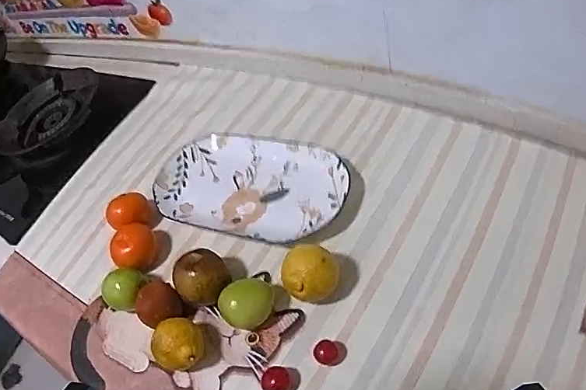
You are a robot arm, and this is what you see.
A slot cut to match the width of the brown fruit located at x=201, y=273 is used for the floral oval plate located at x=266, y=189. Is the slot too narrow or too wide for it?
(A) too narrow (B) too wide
(A) too narrow
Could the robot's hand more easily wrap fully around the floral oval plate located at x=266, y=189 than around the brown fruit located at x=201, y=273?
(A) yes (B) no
(B) no
